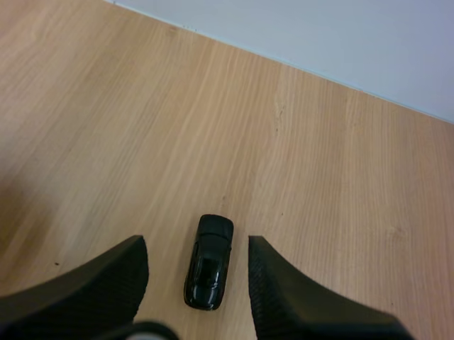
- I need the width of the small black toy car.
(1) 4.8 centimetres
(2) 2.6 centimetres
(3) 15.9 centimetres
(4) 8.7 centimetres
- 2
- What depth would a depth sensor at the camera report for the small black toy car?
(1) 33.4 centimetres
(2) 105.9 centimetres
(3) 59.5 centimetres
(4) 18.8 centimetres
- 4
